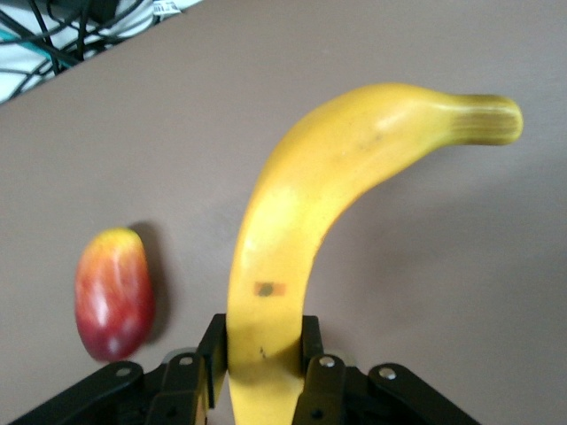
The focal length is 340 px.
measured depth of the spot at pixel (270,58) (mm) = 303
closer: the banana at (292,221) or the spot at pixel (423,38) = banana at (292,221)
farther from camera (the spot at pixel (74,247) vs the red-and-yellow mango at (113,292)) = spot at pixel (74,247)
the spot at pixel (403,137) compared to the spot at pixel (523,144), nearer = spot at pixel (403,137)
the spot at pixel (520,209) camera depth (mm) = 278
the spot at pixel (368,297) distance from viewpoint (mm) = 301
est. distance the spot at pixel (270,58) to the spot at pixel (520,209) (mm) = 246
